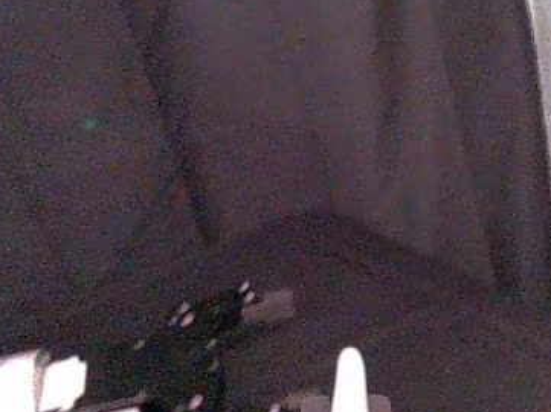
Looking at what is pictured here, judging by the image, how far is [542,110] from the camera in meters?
0.788

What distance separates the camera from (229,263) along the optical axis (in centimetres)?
77.0

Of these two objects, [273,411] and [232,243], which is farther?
[232,243]

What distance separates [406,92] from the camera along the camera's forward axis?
81.5 cm

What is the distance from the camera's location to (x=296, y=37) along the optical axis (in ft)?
2.561

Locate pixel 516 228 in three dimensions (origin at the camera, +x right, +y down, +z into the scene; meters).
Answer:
(0.346, 0.032, 0.845)

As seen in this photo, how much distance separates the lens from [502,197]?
83.8cm

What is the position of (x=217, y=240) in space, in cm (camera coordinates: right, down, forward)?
(-8.0, 4.8, 85.0)

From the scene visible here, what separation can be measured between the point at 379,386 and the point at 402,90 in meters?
0.461

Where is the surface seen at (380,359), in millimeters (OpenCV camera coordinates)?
(90, 131, 512)

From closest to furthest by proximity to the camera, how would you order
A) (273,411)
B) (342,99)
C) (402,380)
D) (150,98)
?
(273,411) < (402,380) < (150,98) < (342,99)

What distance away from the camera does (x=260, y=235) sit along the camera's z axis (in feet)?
2.740

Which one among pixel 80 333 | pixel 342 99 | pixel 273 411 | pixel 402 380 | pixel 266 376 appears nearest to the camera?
pixel 273 411

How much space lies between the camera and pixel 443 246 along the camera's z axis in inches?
35.01

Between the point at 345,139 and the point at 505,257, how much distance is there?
29.5 cm

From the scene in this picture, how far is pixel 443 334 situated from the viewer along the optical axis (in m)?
0.523

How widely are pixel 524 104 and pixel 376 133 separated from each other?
20.0cm

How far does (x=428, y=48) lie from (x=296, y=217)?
296mm

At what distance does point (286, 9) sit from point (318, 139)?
0.182m

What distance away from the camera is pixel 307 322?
59.5 centimetres

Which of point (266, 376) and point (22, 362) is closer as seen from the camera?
point (22, 362)

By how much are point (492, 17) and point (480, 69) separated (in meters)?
0.068
